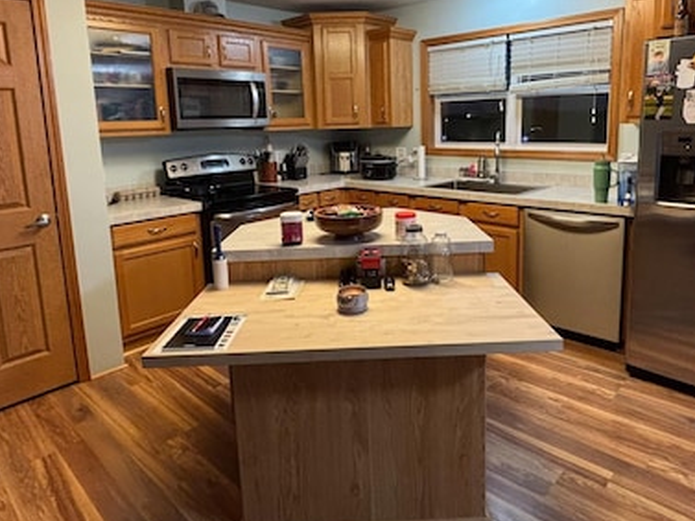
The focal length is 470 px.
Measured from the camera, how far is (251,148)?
4.05 m

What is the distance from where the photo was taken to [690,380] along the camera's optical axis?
2435mm

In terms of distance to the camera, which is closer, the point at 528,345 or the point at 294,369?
the point at 528,345

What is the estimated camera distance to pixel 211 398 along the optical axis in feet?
8.74

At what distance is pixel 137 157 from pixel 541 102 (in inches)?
120

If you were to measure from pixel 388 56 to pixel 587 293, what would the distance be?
2.46m

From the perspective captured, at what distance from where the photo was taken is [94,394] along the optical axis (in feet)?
9.03

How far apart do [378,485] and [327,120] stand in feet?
9.84

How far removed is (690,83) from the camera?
6.75 feet

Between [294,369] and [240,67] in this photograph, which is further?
[240,67]

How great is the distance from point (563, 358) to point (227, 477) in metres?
1.97

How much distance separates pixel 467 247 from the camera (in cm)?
187

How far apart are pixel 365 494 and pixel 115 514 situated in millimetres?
935

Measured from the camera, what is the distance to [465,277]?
6.30ft

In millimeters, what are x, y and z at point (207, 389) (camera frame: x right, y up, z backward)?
(-753, -670, -2753)

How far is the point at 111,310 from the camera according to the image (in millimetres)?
2911

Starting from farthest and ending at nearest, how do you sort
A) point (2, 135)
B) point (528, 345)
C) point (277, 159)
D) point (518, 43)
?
1. point (277, 159)
2. point (518, 43)
3. point (2, 135)
4. point (528, 345)

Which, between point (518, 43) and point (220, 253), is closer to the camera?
point (220, 253)

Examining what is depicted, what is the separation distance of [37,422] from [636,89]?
149 inches

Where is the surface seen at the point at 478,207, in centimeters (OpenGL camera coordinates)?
(92, 39, -323)

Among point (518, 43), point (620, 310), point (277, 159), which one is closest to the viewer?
point (620, 310)

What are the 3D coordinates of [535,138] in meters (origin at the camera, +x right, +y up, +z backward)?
(1.48, 0.97, -3.55)

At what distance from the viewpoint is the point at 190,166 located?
11.8 feet
